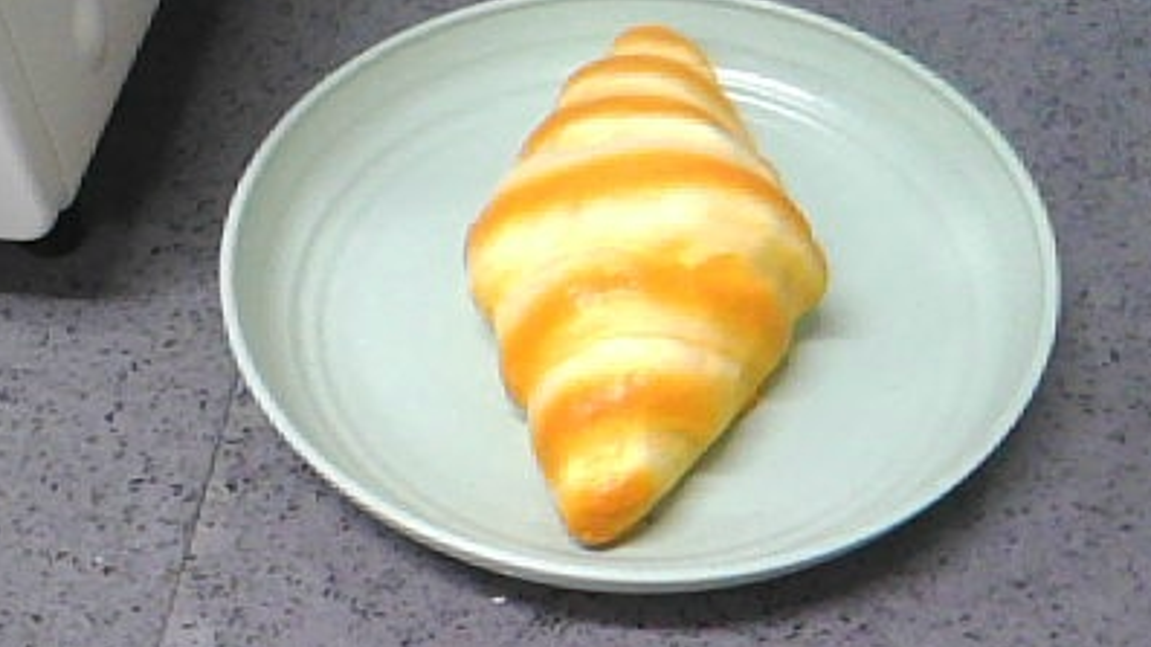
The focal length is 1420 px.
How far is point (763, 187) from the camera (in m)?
0.319
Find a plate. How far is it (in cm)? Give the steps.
Pixel: (363, 352)
Edge pixels: (221, 288), (1056, 288)
Size in the image = 1056 − 221 = 835 px
Real size ≈ 19.2 cm
Depth = focal length × real size ÷ size in the image = 1420 × 19.2 ÷ 835 = 32.7 cm
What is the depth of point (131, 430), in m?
0.348
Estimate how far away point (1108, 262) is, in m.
0.371
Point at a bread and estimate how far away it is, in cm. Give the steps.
Pixel: (642, 253)
Edge pixels: (501, 359), (783, 186)
Size in the image = √((783 − 501)² + (359 − 186)²) = 331 px
Real size ≈ 7.4 cm
Depth = focal length × real size ÷ size in the image = 1420 × 7.4 ÷ 331 = 31.7 cm
